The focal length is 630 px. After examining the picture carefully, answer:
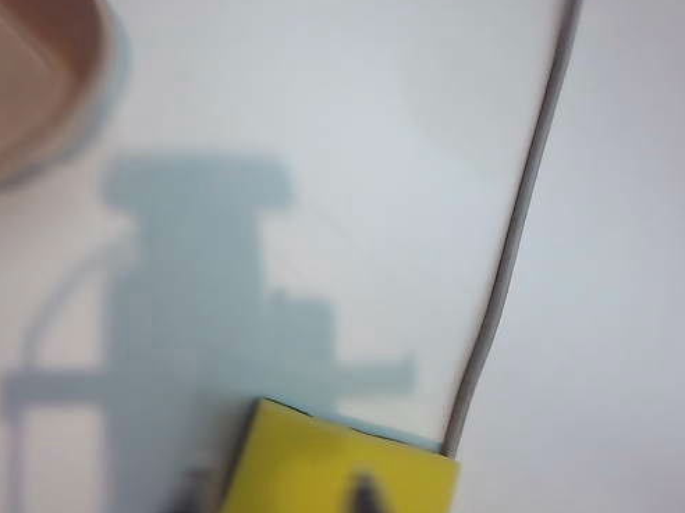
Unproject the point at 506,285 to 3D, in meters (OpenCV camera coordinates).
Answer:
(0.091, 0.016, 0.356)

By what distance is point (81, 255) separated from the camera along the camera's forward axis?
0.30m

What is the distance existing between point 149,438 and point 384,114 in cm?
20.3

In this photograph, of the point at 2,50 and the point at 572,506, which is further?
the point at 572,506

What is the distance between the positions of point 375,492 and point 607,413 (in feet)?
0.51

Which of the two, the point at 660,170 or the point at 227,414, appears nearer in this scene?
the point at 227,414

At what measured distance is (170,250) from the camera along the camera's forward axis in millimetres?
311

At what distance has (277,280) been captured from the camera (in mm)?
324

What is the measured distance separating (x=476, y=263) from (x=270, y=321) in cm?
11.8

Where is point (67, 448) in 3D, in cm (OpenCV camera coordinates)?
(-12.9, 9.0, 30.0)

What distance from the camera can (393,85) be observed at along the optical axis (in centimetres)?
33.9

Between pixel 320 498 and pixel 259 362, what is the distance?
0.07 meters

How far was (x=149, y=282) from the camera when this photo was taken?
0.31 metres

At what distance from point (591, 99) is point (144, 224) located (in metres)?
0.26

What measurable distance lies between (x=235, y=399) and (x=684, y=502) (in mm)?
271

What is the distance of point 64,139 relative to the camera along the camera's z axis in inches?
11.73

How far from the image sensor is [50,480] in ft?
0.97

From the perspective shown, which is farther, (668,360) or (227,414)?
(668,360)

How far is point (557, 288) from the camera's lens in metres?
0.36

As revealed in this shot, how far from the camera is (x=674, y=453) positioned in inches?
14.92

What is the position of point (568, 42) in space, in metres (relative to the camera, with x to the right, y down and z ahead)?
(0.131, -0.124, 0.365)
